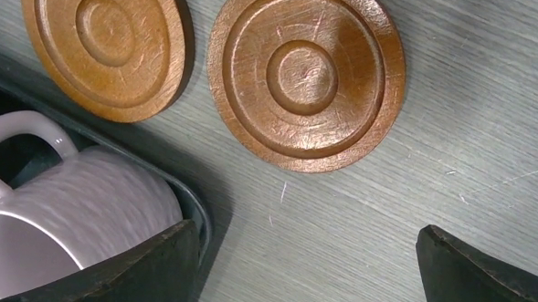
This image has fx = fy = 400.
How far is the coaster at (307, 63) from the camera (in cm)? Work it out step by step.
Physical span ≈ 10.8 cm
Edges: (207, 68), (405, 68)
Apparent span = 405 - 207 = 198 px
Depth = focal length * physical span / apparent span = 400 * 10.8 / 198 = 21.8 cm
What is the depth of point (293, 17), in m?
0.199
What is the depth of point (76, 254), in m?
0.208
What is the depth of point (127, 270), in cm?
9.5
